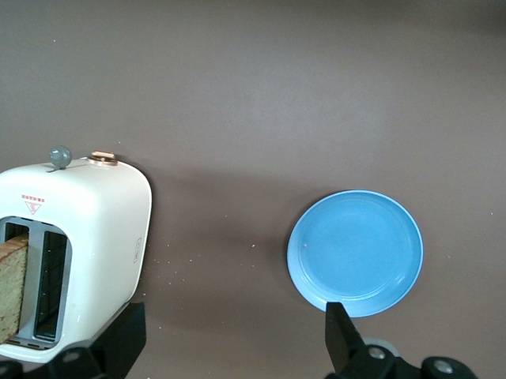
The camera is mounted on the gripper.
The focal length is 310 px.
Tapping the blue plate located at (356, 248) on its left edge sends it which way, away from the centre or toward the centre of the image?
away from the centre
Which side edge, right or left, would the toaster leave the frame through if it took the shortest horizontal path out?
left
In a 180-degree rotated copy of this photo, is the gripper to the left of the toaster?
yes
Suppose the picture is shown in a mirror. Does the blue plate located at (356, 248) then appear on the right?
no
